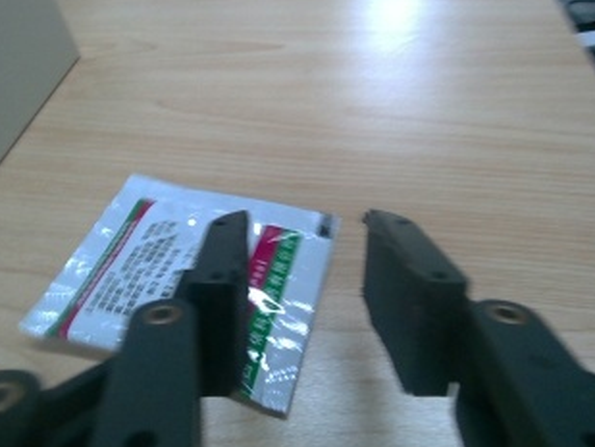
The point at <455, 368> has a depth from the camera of 7.3 cm.
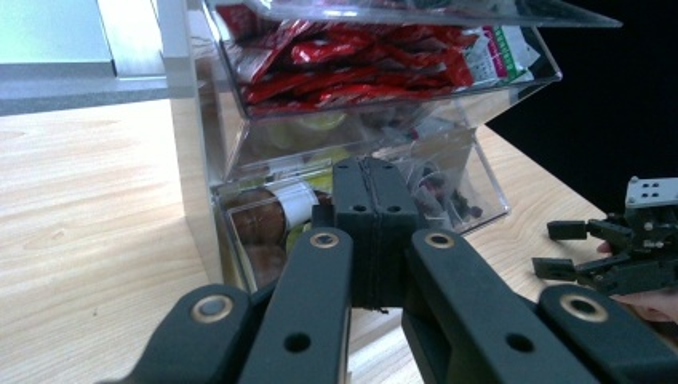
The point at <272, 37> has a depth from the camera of 13.2 cm.
